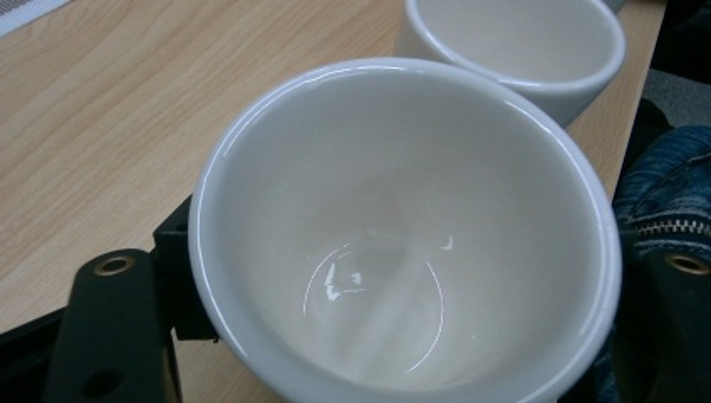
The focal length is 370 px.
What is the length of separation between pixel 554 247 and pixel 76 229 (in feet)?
0.508

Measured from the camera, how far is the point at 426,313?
0.103 metres

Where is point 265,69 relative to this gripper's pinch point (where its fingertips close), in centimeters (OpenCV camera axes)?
(-5.0, -6.2, 7.5)

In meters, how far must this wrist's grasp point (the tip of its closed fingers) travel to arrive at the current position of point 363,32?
0.133

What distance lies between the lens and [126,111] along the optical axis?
0.161 metres

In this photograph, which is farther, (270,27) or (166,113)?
(270,27)

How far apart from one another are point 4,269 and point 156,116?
0.257 feet

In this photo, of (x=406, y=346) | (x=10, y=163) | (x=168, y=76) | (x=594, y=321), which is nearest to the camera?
(x=594, y=321)

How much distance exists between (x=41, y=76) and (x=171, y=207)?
0.326ft

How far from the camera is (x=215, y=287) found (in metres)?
0.063

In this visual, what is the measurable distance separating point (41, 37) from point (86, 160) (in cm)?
8.6

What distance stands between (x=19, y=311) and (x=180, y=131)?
0.277 ft

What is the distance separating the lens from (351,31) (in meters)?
0.205

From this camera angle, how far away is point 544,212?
82 mm

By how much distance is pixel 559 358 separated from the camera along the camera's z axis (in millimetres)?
58

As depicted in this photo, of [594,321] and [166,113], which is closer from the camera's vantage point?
[594,321]

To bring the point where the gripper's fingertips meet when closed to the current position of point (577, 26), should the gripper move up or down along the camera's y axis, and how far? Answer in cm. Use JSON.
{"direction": "up", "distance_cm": 4.9}

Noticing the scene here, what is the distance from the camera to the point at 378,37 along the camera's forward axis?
20.4 centimetres

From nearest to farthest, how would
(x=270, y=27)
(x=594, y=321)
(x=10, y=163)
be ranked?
(x=594, y=321)
(x=10, y=163)
(x=270, y=27)

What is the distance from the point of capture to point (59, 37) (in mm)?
180

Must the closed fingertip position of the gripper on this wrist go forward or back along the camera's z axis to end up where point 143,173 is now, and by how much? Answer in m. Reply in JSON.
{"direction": "forward", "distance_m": 0.039}

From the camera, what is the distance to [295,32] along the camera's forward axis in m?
0.199

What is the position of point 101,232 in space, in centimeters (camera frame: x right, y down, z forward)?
(-9.3, 1.1, 13.2)

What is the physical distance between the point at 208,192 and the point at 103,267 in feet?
0.079

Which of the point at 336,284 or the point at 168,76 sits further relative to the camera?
the point at 168,76

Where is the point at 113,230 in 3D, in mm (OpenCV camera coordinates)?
(-89, 11, 133)

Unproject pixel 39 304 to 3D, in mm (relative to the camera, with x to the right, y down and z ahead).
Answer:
(-104, 34, 118)
